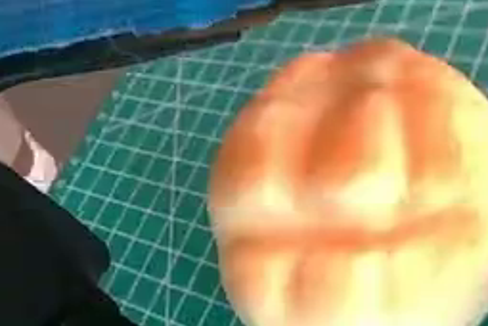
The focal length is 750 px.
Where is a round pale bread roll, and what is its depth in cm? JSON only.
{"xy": [372, 208], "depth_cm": 15.3}
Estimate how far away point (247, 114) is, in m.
0.179
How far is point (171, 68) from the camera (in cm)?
27.7
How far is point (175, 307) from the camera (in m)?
0.219
